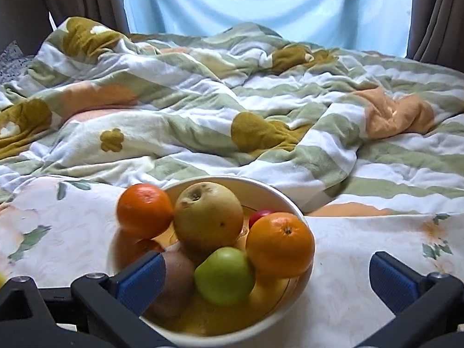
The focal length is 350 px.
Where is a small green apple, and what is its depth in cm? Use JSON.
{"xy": [225, 277], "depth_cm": 27.4}
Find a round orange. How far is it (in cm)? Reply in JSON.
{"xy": [143, 208], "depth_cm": 30.8}
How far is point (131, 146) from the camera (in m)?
0.77
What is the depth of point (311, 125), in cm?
81.6
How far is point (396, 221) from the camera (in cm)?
38.0
